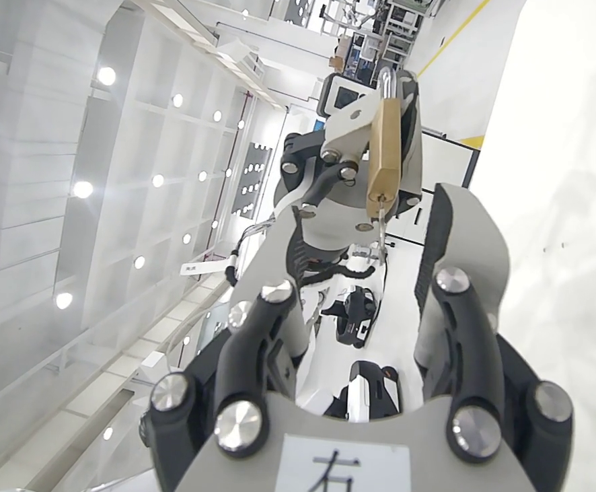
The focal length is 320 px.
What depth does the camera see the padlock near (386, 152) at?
0.12 meters.
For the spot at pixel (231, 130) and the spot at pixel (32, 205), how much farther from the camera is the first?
2.96 meters.
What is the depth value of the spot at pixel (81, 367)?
4.63 meters.
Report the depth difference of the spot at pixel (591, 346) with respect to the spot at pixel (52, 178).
-3.16 meters.
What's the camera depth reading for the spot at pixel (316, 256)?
0.24 meters.
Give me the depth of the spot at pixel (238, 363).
0.08 meters.
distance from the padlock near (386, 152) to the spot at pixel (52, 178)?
4.12 meters.
